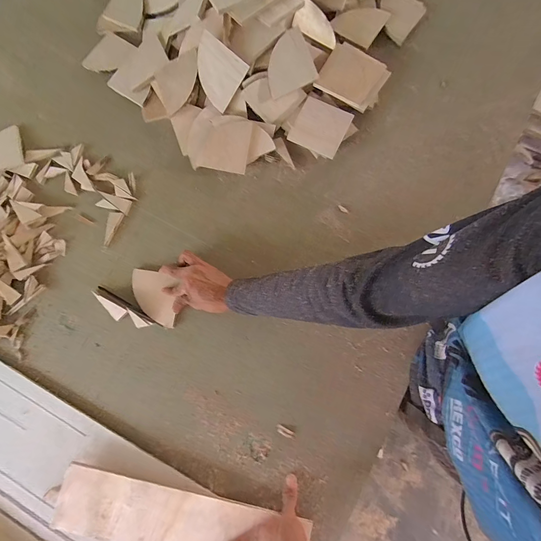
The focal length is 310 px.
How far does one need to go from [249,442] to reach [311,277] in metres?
0.337

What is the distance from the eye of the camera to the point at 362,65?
607 mm

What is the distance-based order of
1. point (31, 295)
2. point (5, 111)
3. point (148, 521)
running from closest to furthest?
point (148, 521) → point (31, 295) → point (5, 111)

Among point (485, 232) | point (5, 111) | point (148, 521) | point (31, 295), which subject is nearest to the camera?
point (485, 232)

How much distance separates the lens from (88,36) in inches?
26.92

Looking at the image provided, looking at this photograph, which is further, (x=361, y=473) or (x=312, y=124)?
(x=312, y=124)

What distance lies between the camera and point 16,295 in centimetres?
58.3

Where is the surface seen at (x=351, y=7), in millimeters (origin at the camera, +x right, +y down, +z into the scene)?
(171, -553, 642)

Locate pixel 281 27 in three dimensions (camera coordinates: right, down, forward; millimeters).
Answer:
(22, -467, 587)

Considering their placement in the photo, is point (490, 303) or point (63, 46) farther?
point (63, 46)

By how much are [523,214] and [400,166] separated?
43.5 cm

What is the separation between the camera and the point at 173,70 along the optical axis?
58.7 cm

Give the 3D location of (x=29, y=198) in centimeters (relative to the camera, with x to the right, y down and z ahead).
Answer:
(-49.2, -14.7, 62.4)

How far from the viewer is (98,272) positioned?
59.7cm

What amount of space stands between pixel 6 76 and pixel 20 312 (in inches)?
21.07

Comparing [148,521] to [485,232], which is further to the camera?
[148,521]

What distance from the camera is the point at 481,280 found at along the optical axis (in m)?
0.249

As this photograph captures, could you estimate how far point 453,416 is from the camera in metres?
0.387

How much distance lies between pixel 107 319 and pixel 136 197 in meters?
0.250

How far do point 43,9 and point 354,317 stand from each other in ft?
3.225

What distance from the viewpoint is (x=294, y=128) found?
60.8cm

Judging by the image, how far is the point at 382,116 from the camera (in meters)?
0.621

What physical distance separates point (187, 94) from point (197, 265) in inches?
13.13
